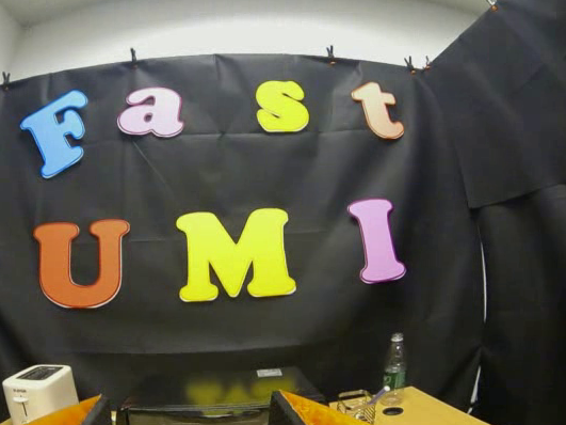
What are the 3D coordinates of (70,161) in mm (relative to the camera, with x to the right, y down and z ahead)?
(-641, -199, 897)

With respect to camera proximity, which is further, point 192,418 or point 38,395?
point 38,395

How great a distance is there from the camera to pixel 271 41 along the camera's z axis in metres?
1.303

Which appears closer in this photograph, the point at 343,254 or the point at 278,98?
the point at 343,254

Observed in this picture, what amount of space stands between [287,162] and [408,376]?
83.5 centimetres

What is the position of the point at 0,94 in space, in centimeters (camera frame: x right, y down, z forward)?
(-99.5, -55.9, 87.6)

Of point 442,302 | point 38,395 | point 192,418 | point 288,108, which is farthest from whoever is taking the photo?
point 288,108

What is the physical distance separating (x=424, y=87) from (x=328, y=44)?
0.440m

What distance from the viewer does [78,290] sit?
776mm

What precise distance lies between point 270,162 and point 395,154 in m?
0.437

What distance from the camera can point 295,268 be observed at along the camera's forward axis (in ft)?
3.082

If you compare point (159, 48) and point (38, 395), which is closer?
point (38, 395)

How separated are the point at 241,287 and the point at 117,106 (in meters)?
0.787

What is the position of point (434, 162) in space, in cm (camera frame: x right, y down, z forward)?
(54.1, -20.5, 110.9)

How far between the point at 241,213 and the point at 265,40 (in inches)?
36.13

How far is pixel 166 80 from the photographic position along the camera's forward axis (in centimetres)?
107.9

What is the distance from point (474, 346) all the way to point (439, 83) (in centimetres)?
107.9

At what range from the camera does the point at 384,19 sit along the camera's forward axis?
139.4 centimetres

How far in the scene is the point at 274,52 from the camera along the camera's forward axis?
126.3 centimetres

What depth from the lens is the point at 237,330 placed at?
84.5cm

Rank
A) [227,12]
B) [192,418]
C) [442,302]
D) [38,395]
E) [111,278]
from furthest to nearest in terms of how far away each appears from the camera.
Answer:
[227,12], [442,302], [111,278], [38,395], [192,418]

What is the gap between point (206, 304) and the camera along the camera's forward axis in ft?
2.795

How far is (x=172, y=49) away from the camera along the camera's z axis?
3.787 ft
